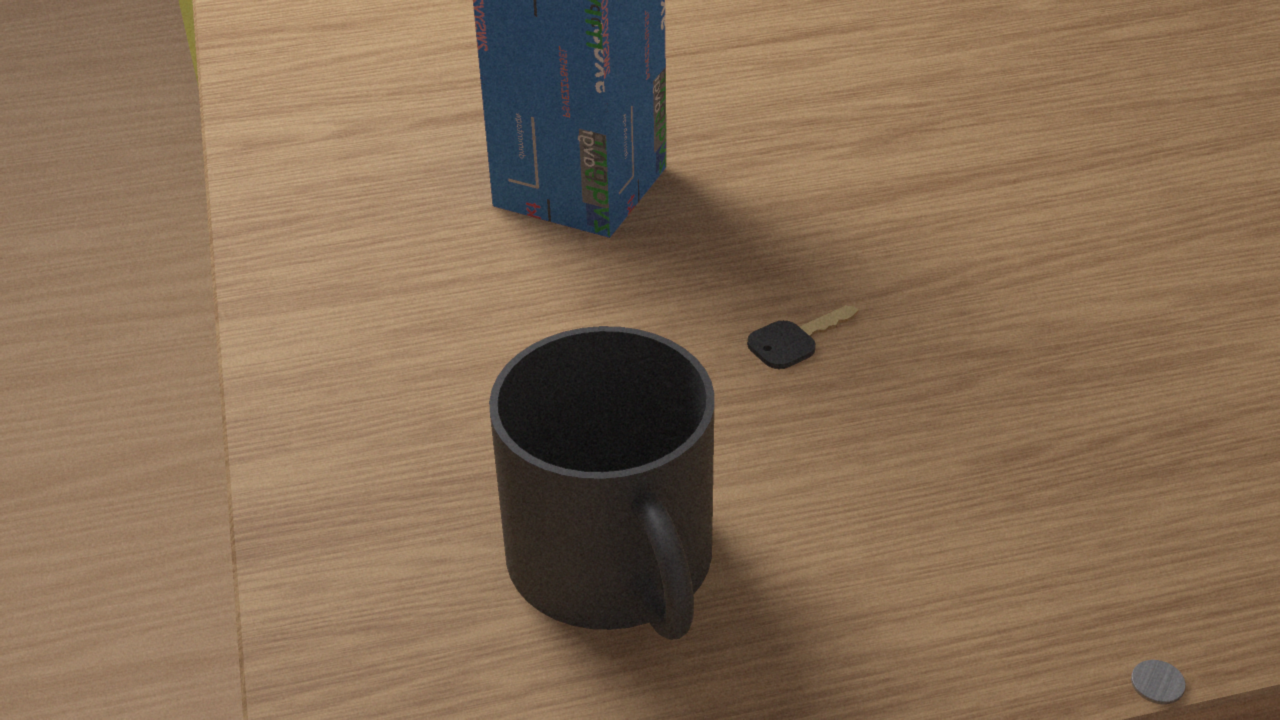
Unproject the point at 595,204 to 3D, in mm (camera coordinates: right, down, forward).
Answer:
(-21, -75, 777)

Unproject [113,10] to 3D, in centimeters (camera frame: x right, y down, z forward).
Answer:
(-87.1, -57.8, 266.4)

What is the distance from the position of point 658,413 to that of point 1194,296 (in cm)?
28.0

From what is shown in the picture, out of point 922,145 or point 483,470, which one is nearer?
point 483,470

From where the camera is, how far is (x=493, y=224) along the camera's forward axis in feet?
2.617

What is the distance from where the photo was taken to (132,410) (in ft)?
6.308

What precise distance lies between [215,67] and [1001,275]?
45.9cm

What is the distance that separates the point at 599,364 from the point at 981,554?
166 millimetres

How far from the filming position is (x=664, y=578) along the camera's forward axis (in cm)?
54.4

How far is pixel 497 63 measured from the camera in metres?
0.749

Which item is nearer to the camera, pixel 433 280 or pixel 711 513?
pixel 711 513

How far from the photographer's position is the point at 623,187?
784 millimetres

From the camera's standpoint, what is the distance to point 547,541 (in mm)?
579

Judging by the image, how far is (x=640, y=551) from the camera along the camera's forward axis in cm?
57.8

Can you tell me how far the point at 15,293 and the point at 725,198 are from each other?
1545 millimetres

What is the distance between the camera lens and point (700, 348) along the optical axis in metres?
0.724

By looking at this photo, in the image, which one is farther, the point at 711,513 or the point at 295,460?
the point at 295,460
